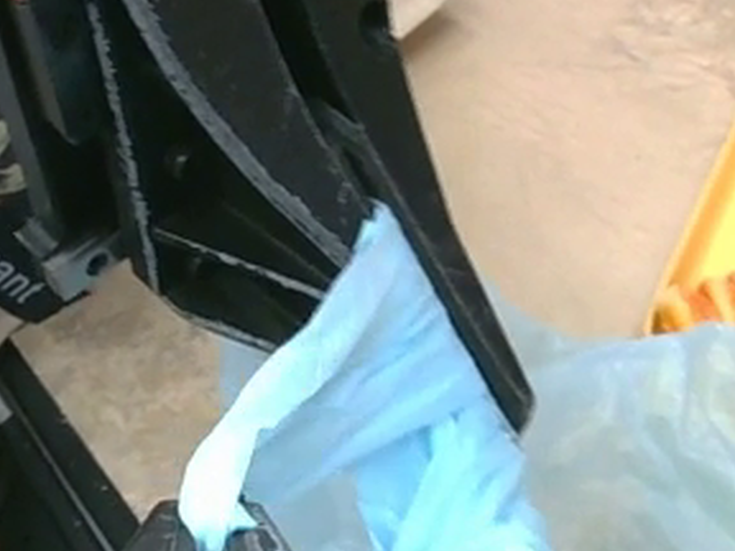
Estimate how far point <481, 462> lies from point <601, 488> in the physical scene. roughly 3.6 inches
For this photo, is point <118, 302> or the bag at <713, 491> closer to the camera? the bag at <713, 491>
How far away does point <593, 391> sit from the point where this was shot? roughly 10.8 inches
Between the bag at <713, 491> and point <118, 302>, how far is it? roughly 14.4 inches
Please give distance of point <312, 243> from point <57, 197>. roughly 2.2 inches
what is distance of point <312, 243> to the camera roughly 7.3 inches
